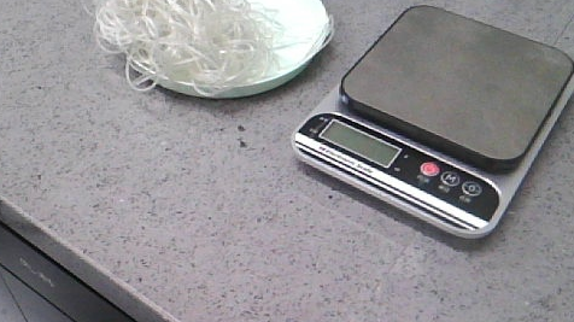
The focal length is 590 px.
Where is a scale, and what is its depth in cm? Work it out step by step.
Position in the image: (435, 126)
Endpoints: (353, 66), (534, 157)
Size in the image = √((534 - 353)² + (157 - 66)²) = 203 px
Actual size ≈ 14.0 cm
Distance from the camera = focal length · actual size / size in the image = 590 · 14.0 / 203 = 40.7 cm
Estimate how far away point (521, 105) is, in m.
0.420
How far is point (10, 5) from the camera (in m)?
0.576
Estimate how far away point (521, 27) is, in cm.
53.9
